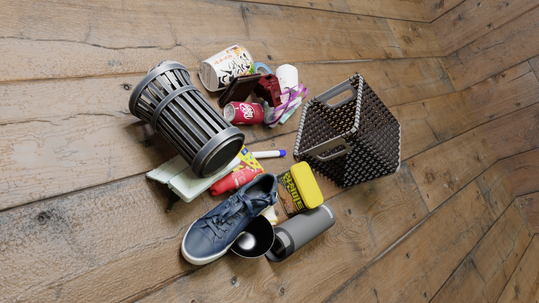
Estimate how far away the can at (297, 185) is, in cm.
111.8
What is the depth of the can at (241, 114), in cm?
112.1
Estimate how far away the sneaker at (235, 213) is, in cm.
90.2
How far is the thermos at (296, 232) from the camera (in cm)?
108.3
